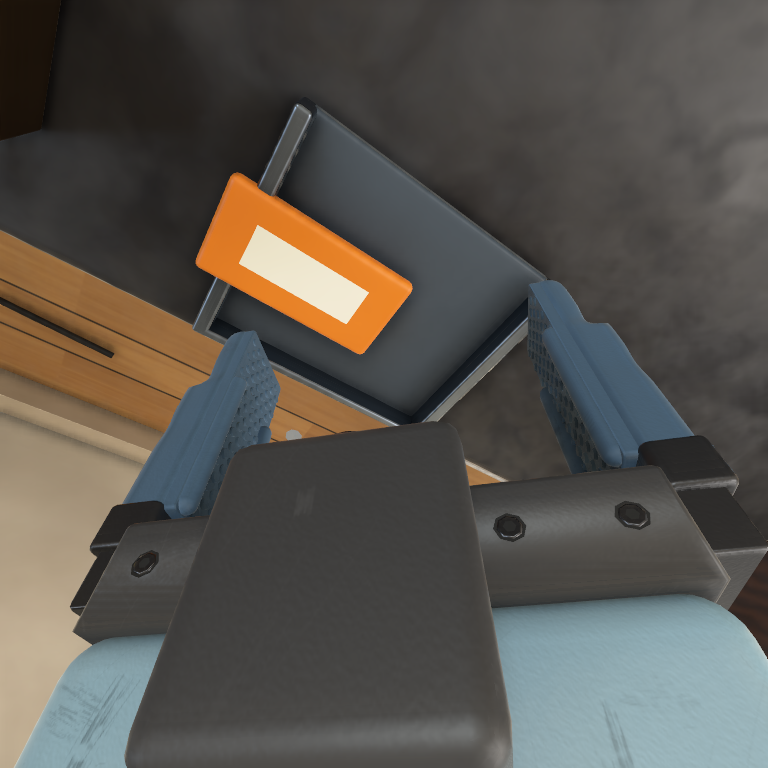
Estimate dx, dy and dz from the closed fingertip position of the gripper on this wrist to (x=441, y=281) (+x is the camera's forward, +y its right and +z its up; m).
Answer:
(0.063, 0.026, 0.036)

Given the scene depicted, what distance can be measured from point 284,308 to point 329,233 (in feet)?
0.144

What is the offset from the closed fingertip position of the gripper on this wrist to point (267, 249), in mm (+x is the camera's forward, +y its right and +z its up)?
(37, -55, 44)

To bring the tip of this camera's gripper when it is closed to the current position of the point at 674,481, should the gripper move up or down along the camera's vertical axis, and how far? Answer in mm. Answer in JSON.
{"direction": "down", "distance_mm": 33}

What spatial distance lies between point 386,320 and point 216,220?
88 millimetres

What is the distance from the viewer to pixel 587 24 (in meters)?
0.164

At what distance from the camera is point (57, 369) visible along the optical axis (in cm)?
117.0

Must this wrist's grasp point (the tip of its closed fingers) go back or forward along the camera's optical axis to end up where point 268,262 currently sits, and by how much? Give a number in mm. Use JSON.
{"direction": "forward", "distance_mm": 40}

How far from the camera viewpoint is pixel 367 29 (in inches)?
6.49

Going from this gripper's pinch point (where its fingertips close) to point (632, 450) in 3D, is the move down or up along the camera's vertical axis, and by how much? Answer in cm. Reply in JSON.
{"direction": "down", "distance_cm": 2.9}

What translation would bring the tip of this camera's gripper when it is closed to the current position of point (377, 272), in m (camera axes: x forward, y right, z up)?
(0.043, -0.006, 0.036)

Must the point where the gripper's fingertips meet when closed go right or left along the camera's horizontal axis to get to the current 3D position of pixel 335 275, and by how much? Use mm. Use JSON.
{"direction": "left", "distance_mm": 26}

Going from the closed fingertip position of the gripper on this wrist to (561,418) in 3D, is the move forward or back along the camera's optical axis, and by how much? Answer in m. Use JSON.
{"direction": "back", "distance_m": 0.033}

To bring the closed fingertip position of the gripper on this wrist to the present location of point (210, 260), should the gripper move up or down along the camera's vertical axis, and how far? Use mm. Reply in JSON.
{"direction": "up", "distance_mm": 40}

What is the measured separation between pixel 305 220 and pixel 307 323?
0.051 meters

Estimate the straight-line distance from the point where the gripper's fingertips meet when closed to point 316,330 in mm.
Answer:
75

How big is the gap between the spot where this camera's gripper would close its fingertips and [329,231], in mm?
69

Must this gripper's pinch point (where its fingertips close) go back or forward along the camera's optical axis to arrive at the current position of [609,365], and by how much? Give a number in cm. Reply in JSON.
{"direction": "back", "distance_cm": 5.4}

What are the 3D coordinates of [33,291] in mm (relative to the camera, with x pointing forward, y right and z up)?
(1026, -828, 219)

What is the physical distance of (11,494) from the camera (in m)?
1.051
